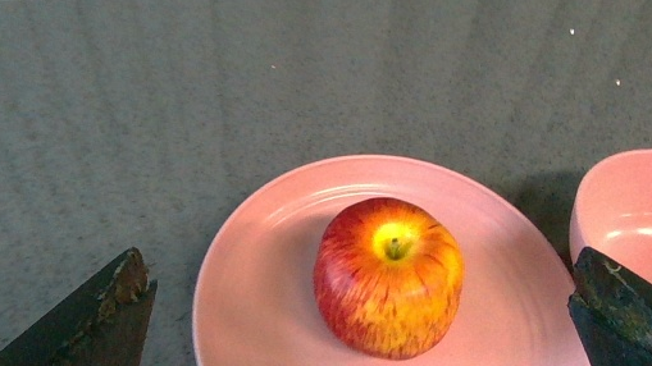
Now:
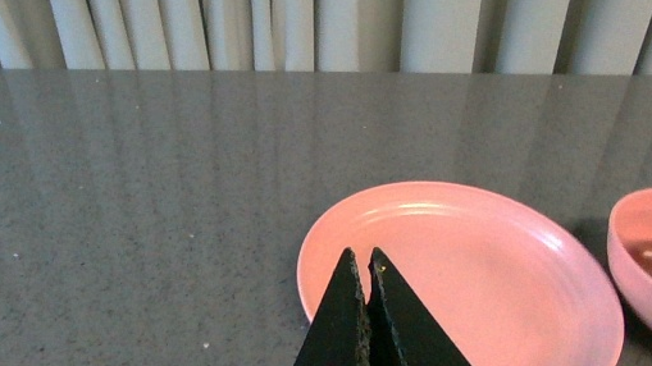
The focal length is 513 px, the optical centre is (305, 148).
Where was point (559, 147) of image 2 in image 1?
[500, 75]
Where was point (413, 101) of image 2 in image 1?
[330, 23]
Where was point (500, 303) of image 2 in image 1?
hidden
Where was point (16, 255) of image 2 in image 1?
out of view
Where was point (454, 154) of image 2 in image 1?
[382, 96]
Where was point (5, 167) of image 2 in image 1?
out of view
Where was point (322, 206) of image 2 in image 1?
[225, 193]
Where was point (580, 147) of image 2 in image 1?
[523, 73]
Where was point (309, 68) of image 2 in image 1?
out of view
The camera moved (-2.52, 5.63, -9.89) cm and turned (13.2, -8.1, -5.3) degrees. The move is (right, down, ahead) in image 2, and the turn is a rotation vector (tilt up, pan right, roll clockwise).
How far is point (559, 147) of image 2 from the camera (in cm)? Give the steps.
Same point in image 1: (500, 75)
Lens distortion: small
With the camera's turn undone = (500, 75) rotated by (-13.2, 8.1, 5.3) degrees = (589, 216)
Parallax in y = 216 − 147 = 69 px
Pixels from centre = 216 − 148 = 68 px
Depth = (focal length × move down − pixels from centre × move ahead) / parallax = (513 × 5.63 − 68 × (-9.89)) / 69 = (2888.19 − (-672.52)) / 69 = 3560.71 / 69 = 51.6 cm
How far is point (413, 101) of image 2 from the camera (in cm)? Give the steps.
Same point in image 1: (330, 23)
Lens distortion: small
With the camera's turn undone = (330, 23) rotated by (-13.2, 8.1, 5.3) degrees = (408, 149)
Parallax in y = 149 − 101 = 48 px
Pixels from centre = 149 − 148 = 1 px
Depth = (focal length × move down − pixels from centre × move ahead) / parallax = (513 × 5.63 − 1 × (-9.89)) / 48 = (2888.19 − (-9.89)) / 48 = 2898.08 / 48 = 60.4 cm
